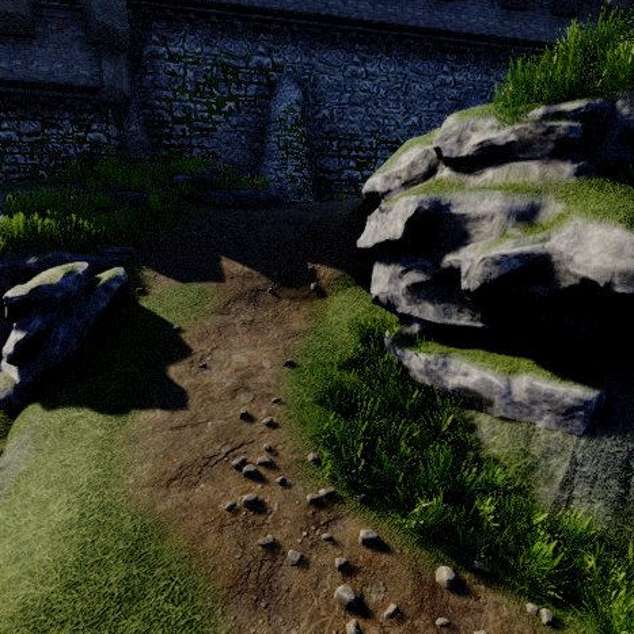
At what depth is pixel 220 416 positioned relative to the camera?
8.75 metres

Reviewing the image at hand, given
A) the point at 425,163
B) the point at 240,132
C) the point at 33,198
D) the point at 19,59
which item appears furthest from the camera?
the point at 240,132

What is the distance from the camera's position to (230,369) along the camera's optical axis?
1019 centimetres

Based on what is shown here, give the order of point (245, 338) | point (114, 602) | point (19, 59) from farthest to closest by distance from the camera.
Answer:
1. point (19, 59)
2. point (245, 338)
3. point (114, 602)

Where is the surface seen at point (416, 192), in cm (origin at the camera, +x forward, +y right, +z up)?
(933, 210, 257)

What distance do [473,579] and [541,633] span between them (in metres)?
1.05

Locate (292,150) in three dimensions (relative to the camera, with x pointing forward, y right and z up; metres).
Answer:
(23.11, -1.16, 8.32)

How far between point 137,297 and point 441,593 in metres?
10.9

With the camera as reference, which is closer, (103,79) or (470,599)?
(470,599)

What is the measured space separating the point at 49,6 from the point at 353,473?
21.9 meters

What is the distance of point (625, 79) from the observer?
766 centimetres

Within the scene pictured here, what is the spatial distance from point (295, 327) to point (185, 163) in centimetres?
1144

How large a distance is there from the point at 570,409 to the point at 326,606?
17.3ft

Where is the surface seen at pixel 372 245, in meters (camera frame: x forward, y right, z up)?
(10.53, 1.35, 1.66)

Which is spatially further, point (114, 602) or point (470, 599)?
point (470, 599)

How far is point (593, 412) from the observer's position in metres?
7.19

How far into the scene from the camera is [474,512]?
7209mm

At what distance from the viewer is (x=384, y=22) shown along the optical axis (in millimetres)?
23449

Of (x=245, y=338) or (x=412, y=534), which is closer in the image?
(x=412, y=534)

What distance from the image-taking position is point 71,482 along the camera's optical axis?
7.24 m

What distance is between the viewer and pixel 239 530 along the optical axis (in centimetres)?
648

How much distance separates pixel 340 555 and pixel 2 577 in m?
4.70

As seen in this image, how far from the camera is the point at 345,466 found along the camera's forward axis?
789 centimetres
